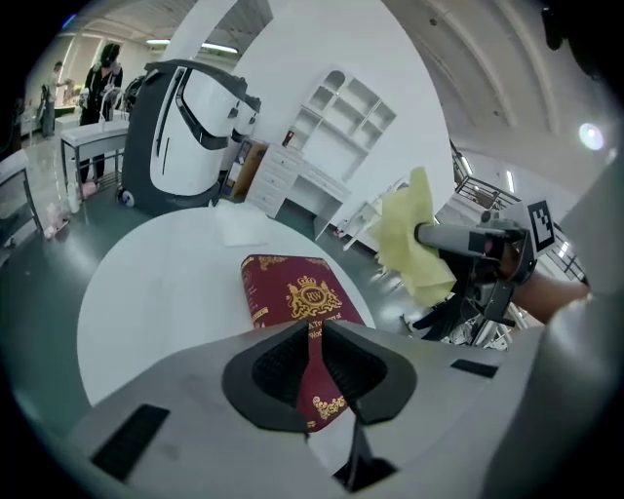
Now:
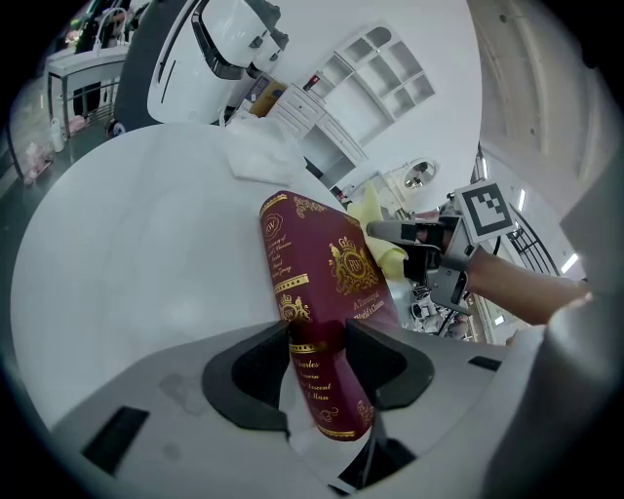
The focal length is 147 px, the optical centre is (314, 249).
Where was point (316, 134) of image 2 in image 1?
[302, 183]
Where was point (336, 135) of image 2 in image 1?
[319, 180]
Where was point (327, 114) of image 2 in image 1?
[307, 164]
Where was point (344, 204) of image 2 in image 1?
[343, 238]
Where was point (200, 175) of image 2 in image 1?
[201, 250]
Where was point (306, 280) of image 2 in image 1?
[266, 311]
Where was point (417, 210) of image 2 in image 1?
hidden
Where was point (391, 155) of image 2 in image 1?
[373, 184]
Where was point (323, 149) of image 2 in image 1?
[312, 194]
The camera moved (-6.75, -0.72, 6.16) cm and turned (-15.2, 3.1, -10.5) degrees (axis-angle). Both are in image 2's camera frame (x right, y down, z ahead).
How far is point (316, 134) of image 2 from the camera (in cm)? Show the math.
Match in image 1: (302, 183)
Lens distortion: too large to triangulate
Depth ≈ 161.4 cm
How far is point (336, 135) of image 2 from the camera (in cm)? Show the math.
Match in image 1: (319, 180)
Lens distortion: too large to triangulate
Depth ≈ 117.5 cm
